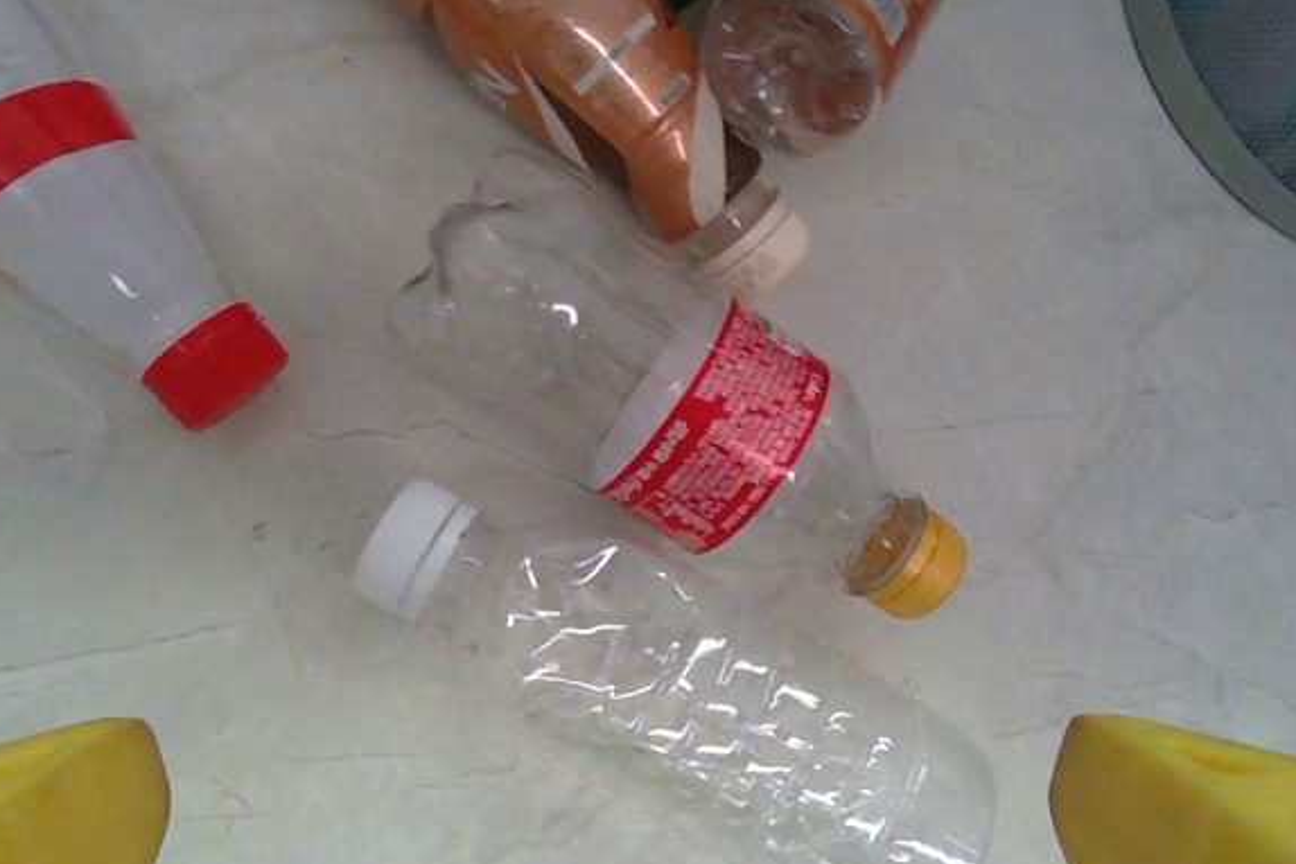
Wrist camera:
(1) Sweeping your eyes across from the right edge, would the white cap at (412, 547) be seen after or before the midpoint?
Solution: after
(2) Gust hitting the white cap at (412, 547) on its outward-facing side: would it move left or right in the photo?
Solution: right
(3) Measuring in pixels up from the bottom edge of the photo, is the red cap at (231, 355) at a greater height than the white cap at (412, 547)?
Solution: yes
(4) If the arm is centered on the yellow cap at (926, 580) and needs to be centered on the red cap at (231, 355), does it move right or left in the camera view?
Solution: left
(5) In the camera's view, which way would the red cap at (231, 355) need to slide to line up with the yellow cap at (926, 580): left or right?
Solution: right
